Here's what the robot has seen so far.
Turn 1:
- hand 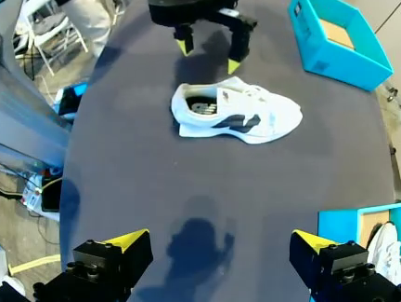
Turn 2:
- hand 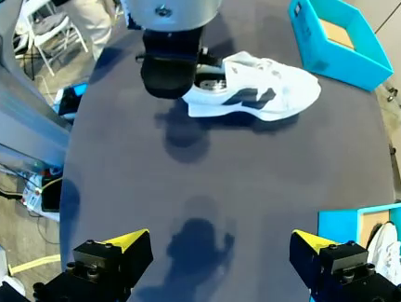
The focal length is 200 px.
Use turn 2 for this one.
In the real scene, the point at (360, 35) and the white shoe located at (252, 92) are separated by 675mm, point to point.
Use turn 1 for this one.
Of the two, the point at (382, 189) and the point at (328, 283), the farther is the point at (382, 189).
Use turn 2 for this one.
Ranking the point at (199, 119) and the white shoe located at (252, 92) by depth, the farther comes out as the point at (199, 119).
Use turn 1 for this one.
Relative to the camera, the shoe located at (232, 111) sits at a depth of 357mm.
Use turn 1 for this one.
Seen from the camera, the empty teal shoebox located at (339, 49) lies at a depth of 370mm.
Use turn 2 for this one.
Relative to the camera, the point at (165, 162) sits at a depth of 426mm.
